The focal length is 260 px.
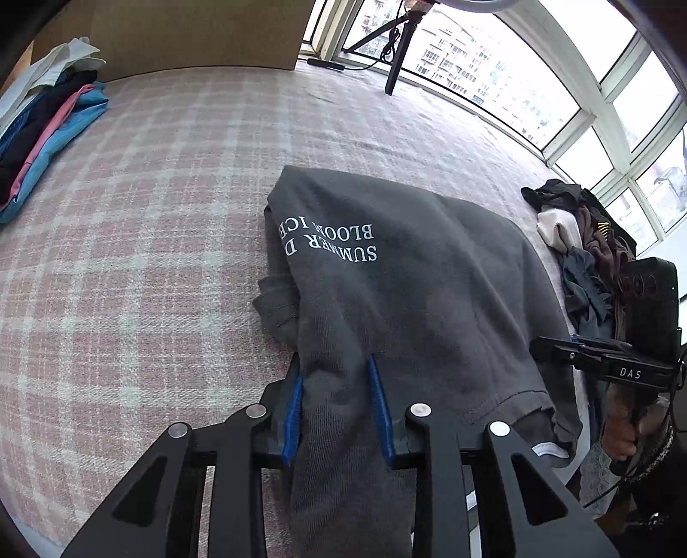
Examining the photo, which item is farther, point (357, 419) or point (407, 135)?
point (407, 135)

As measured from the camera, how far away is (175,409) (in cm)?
10.6

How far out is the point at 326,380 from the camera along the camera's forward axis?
10.7 cm

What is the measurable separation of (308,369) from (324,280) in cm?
4.4

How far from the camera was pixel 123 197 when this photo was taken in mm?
144

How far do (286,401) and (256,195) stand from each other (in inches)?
5.95

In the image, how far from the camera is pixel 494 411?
12.3 centimetres

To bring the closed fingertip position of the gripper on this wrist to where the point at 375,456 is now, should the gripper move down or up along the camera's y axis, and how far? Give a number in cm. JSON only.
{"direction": "down", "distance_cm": 4.2}

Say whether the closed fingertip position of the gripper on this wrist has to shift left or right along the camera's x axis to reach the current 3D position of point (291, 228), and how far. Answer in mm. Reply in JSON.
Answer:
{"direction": "left", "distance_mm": 26}

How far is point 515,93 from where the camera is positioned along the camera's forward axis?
513mm

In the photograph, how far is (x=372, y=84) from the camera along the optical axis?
398 mm

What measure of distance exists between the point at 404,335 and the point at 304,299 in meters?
0.06

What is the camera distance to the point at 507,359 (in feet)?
0.48

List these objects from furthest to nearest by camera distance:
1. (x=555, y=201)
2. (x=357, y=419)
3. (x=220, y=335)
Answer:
(x=555, y=201) > (x=220, y=335) > (x=357, y=419)

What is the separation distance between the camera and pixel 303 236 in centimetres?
13.7

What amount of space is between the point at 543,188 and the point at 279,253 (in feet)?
1.65

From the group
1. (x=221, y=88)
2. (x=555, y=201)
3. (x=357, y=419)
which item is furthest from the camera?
(x=555, y=201)

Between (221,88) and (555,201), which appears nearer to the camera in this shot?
(221,88)

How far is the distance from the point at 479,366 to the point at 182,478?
0.15 metres

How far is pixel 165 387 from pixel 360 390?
10.1cm

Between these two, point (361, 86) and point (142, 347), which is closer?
point (142, 347)

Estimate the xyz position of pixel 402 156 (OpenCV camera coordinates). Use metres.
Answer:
(0.076, -0.158, 0.284)

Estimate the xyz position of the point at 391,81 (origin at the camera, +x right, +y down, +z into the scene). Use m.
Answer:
(0.093, -0.367, 0.358)

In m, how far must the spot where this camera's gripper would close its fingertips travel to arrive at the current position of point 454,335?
0.07

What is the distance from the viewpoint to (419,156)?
0.30 meters

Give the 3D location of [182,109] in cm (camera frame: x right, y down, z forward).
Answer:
(-18.2, -20.6, 21.1)

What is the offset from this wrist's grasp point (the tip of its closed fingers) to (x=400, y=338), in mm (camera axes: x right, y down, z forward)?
(32, -8, 2)
